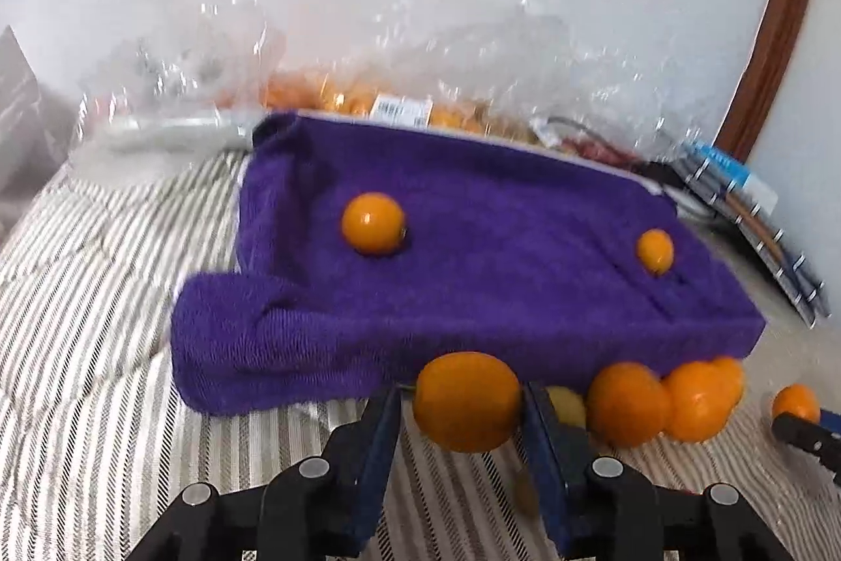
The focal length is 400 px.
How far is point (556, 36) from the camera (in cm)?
42.8
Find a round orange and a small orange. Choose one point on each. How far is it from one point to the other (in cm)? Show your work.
Round orange: pixel (796, 400), depth: about 18.3 cm
Small orange: pixel (373, 221), depth: about 20.4 cm
Difference in the image plane: about 28.4 cm
Depth difference = 20.4 - 18.3 = 2.1 cm
Distance = sqrt(difference in the image plane^2 + depth difference^2) = sqrt(28.4^2 + 2.1^2) = 28.5 cm
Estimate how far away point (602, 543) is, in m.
0.061
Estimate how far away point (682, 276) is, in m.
0.295
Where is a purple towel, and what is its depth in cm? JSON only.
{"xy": [517, 265], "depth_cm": 25.1}
